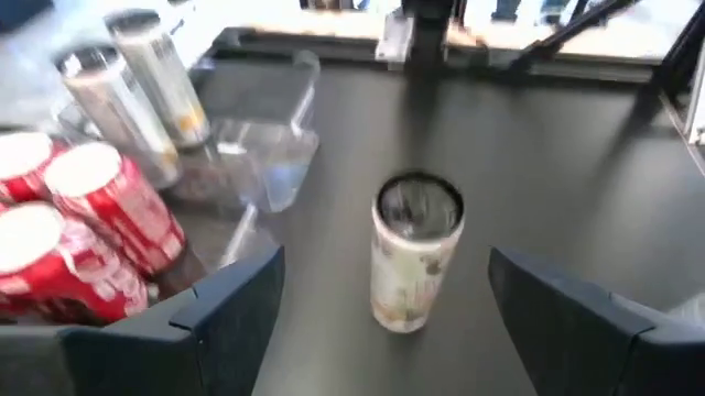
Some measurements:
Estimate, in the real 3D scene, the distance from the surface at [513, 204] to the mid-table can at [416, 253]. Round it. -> 10 inches
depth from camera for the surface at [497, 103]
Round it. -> 21 inches
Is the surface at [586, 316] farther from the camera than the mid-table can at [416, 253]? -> Nope
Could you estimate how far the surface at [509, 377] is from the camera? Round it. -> 12 inches
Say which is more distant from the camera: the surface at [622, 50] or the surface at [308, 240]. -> The surface at [622, 50]
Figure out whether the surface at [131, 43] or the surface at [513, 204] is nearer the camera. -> The surface at [131, 43]
